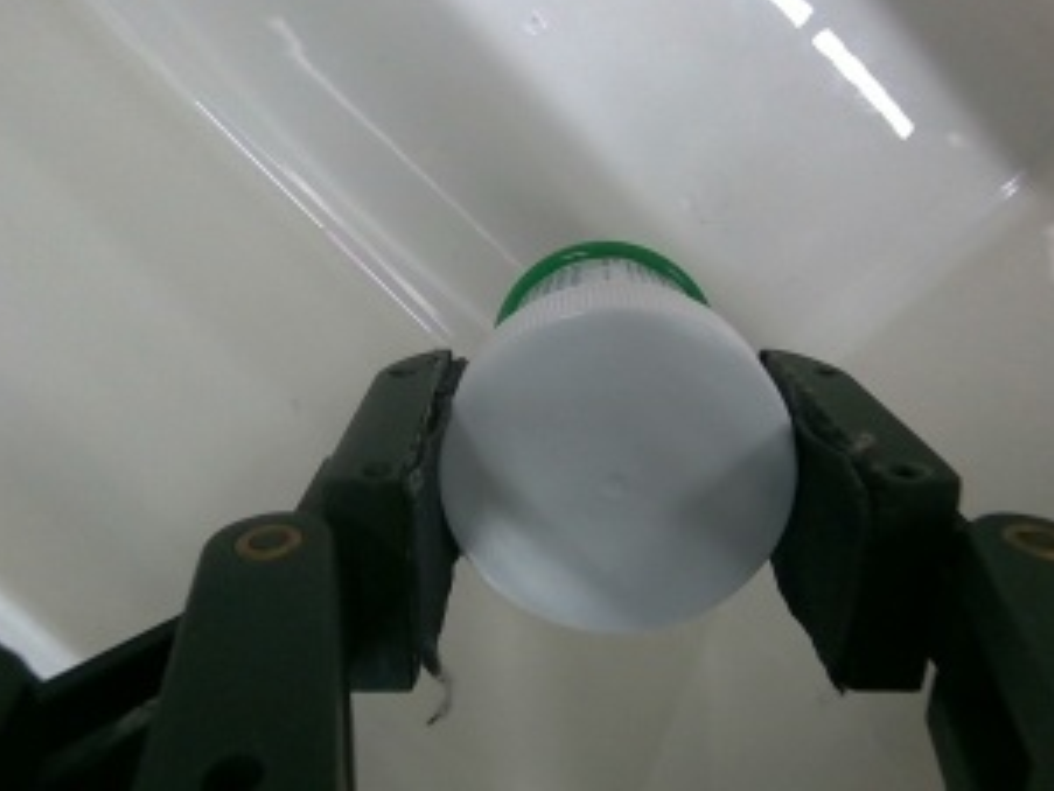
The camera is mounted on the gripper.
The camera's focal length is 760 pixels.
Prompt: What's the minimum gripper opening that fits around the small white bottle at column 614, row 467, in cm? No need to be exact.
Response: 4 cm

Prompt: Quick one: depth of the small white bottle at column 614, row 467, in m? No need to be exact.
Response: 0.09 m

